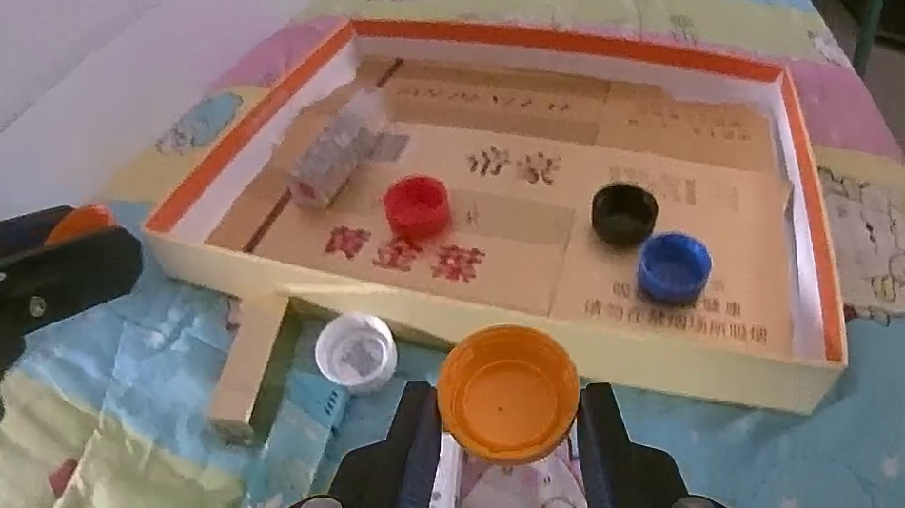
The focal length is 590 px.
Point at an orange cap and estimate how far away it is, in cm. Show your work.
Pixel: (510, 387)
Edge pixels: (438, 394), (578, 394)
Apparent size = 578 - 438 = 140 px
True size ~ 2.9 cm
Distance = focal length * true size / apparent size = 590 * 2.9 / 140 = 12.2 cm
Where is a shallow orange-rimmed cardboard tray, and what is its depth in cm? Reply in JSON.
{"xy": [525, 117], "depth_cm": 33.7}
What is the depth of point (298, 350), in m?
0.223
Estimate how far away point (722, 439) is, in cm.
19.5
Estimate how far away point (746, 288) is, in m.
0.244
